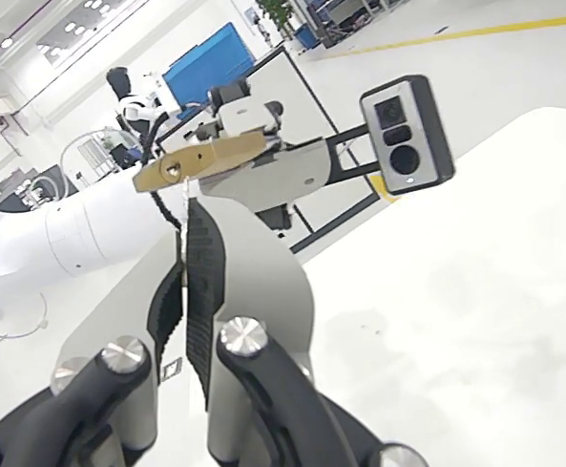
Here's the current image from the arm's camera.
If you measured from the camera, how much farther would the spot at pixel 427,39 be than the spot at pixel 183,77, in feet? -> 8.8
What is the Euclidean distance between the spot at pixel 183,77 and the point located at 172,169, in feet? -> 6.5
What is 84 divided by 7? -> 12
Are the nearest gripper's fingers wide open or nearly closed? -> Nearly closed
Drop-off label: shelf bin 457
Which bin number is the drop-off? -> Bin 457
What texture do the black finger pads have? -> Ridged
Which has the lower depth value, the spot at pixel 549,53 or the point located at 172,169? -> point located at 172,169
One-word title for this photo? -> Robotics
